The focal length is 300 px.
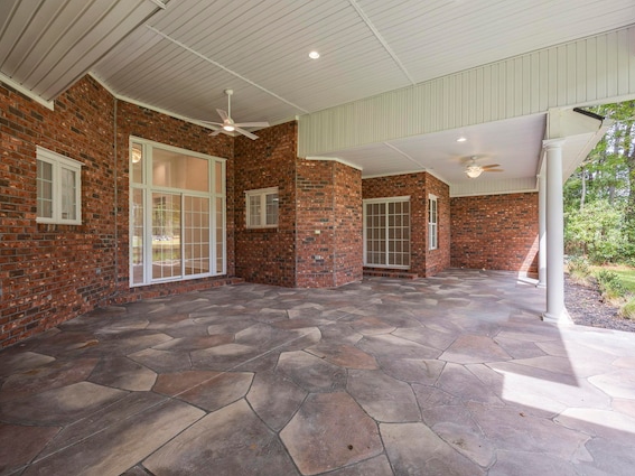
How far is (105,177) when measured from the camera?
5.29 meters

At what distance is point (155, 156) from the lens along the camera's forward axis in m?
6.56

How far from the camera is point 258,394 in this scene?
7.58ft

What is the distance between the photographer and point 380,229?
975 centimetres

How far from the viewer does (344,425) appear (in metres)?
1.95

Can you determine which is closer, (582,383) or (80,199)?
(582,383)

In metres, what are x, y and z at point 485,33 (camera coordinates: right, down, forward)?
(2.18, -2.66, 3.89)

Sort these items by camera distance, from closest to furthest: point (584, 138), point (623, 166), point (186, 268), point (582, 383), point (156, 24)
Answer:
point (582, 383) < point (156, 24) < point (584, 138) < point (186, 268) < point (623, 166)

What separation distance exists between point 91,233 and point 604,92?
7650mm

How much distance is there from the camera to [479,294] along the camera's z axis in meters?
6.35

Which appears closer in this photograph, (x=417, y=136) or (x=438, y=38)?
(x=438, y=38)

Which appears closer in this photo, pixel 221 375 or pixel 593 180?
pixel 221 375

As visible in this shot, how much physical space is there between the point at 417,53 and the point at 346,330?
13.3ft

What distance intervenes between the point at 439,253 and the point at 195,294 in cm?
765

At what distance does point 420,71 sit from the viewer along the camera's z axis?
481cm

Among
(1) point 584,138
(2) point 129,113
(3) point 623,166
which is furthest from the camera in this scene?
(3) point 623,166

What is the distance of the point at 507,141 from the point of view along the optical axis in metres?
5.86

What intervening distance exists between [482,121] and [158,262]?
6.68 meters

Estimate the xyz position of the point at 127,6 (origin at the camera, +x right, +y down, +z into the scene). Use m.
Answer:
(-1.51, -1.84, 2.38)

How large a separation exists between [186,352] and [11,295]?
2.14 metres

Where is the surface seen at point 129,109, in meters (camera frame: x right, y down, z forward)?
(-3.67, -2.51, 5.85)

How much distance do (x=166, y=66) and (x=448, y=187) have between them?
9656 mm

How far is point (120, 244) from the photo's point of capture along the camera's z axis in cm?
562
